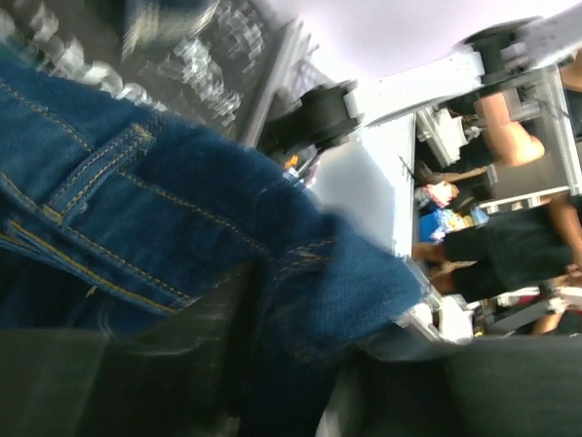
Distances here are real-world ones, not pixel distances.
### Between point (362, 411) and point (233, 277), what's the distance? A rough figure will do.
6 centimeters

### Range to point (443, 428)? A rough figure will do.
5 centimeters

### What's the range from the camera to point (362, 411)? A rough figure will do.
8 centimeters

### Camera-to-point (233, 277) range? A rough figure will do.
12 centimeters

